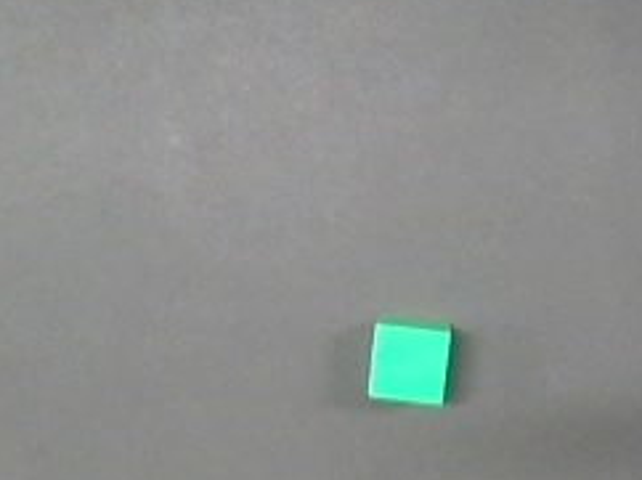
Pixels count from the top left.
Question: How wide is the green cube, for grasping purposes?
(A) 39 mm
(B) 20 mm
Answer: (A)

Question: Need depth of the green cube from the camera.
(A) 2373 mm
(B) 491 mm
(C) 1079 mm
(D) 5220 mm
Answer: (B)

